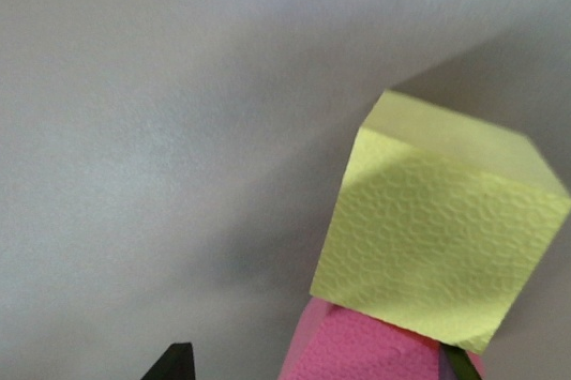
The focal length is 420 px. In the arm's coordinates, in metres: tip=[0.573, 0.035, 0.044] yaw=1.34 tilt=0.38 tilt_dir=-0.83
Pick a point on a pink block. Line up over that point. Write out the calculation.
Pink block: at (359, 377)
Going straight down, the gripper lands at: (316, 348)
Gap right in the image ≈ 0.018 m
Gap up in the image ≈ -0.002 m
Image right, in the arm's axes = (cos(yaw), sin(yaw)) = (cos(1.34), sin(1.34)) = (0.229, 0.973)
Image up, in the arm's axes = (-sin(yaw), cos(yaw)) = (-0.973, 0.229)
Move = gap right × image right + gap up × image up = 0.018 × (0.229, 0.973) + (-0.002) × (-0.973, 0.229) = (0.006, 0.017) m
New position = tip + move = (0.573, 0.035) + (0.006, 0.017) = (0.579, 0.052) m
Distance to move = √(0.006² + 0.017²) = 0.018 m
Lined up to begin with (within 0.02 m)? 0.018 < 0.02, so yes
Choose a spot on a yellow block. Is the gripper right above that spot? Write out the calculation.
Yellow block: at (452, 207)
Going straight down, the gripper lands at: (316, 348)
Gap right in the image ≈ 0.045 m
Gap up in the image ≈ 0.071 m
Image right, in the arm's axes = (cos(yaw), sin(yaw)) = (cos(1.34), sin(1.34)) = (0.229, 0.973)
Image up, in the arm's axes = (-sin(yaw), cos(yaw)) = (-0.973, 0.229)
Move = gap right × image right + gap up × image up = 0.045 × (0.229, 0.973) + 0.071 × (-0.973, 0.229) = (-0.059, 0.060) m
New position = tip + move = (0.573, 0.035) + (-0.059, 0.060) = (0.514, 0.095) m
Distance to move = √((-0.059)² + 0.060²) = 0.084 m
Lined up (within 0.02 m)? 0.084 ≥ 0.02, so no
